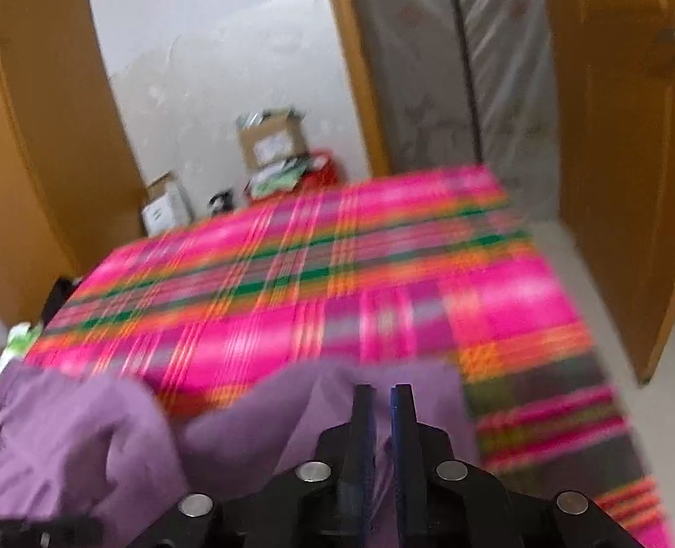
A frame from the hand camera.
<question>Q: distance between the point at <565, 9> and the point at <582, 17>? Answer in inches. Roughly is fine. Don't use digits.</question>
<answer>Seven inches.</answer>
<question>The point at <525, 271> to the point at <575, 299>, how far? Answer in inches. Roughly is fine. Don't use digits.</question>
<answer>Forty-four inches.</answer>
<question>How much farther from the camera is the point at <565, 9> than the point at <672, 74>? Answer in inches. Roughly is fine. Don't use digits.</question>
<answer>Nineteen inches.</answer>
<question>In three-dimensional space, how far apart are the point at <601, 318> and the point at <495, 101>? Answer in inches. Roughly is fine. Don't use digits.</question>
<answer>Thirty-nine inches.</answer>
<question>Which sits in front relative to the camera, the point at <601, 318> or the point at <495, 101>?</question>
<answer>The point at <601, 318>.</answer>
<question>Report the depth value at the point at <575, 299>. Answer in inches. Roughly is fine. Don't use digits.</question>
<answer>Forty-seven inches.</answer>
